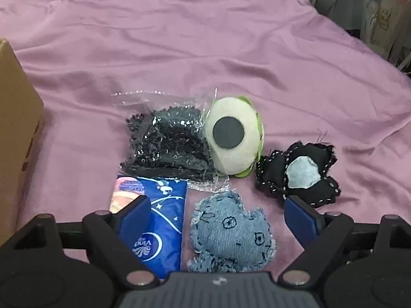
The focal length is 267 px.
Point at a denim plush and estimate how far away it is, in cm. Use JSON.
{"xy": [232, 234], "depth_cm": 16.3}
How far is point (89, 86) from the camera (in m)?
0.224
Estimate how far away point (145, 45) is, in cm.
26.3
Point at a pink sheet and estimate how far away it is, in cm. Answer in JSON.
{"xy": [185, 33], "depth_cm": 28.8}
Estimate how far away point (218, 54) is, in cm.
27.9
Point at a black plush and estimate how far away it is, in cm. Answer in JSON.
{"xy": [300, 177], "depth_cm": 19.1}
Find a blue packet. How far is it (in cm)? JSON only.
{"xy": [164, 220], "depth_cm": 15.8}
